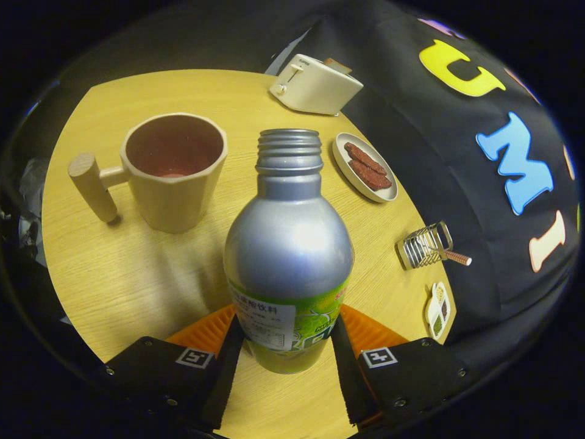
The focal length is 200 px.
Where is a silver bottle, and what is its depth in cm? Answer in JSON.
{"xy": [289, 250], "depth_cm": 7.5}
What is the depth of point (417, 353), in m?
0.060
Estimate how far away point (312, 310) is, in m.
0.083
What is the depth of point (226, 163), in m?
0.274
